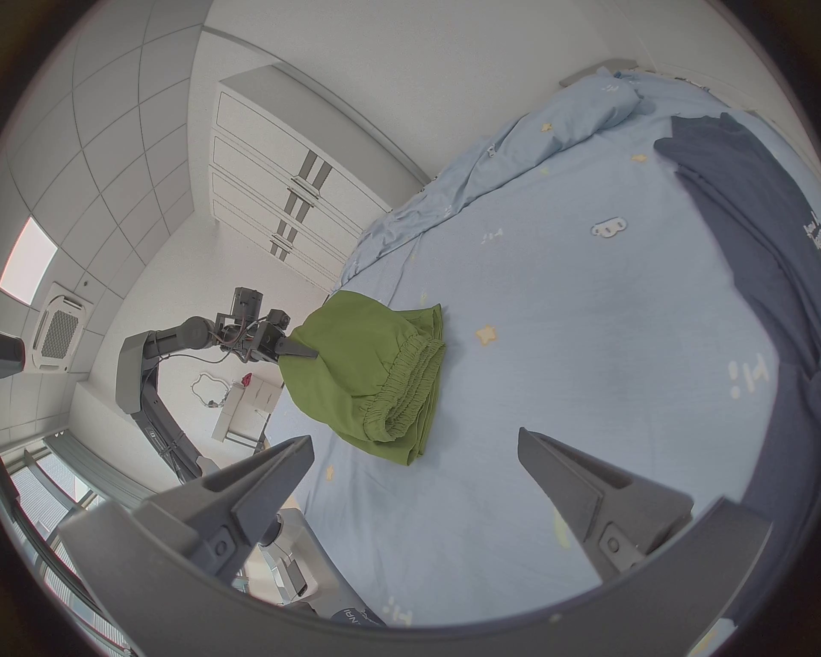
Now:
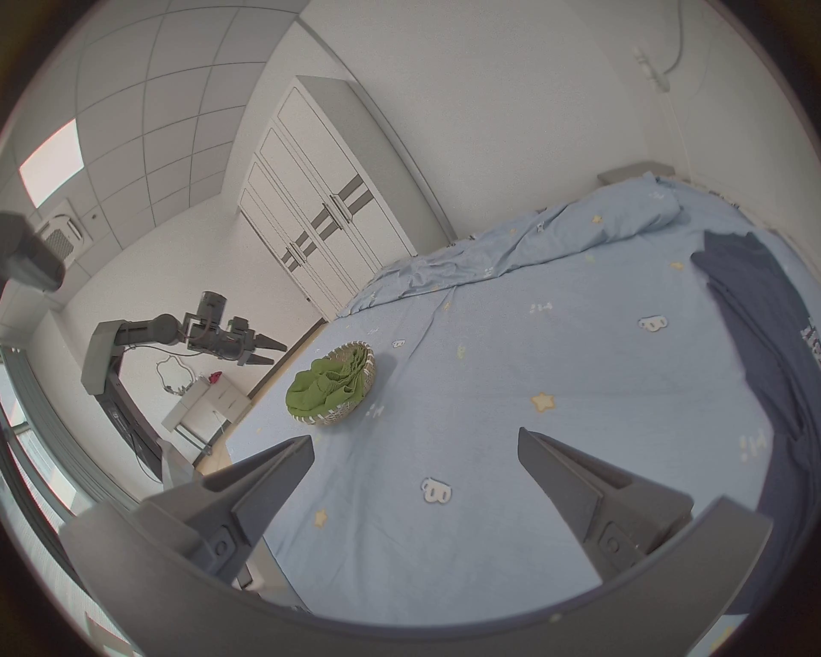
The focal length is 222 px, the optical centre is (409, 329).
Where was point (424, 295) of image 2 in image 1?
[397, 250]
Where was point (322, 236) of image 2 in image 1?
[299, 219]
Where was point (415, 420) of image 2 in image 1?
hidden
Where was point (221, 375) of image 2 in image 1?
[251, 376]
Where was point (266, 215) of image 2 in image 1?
[241, 217]
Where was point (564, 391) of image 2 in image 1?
[507, 320]
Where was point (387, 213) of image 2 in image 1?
[350, 178]
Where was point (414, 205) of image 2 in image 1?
[376, 161]
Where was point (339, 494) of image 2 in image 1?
[338, 448]
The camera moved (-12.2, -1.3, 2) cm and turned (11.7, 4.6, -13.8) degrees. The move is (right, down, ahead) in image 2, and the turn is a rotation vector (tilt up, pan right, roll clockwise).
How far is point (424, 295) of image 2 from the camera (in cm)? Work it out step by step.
Same point in image 1: (397, 250)
Lens distortion: small
Corrected for the turn = (397, 250) rotated by (-11.7, -4.6, 13.8) degrees = (393, 295)
Disparity in x = 393 - 424 = -31 px
Pixels from centre = 393 - 409 = -16 px
Depth = (focal length × move right - pixels from centre × move ahead) / disparity = (222 × (-12.2) - (-16) × 2) / (-31) = (-2708.4 - (-32)) / (-31) = -2676.4 / (-31) = 86.3 cm
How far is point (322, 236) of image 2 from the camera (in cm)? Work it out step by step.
Same point in image 1: (299, 219)
Lens distortion: too large to triangulate
Estimated depth ≈ 169.6 cm
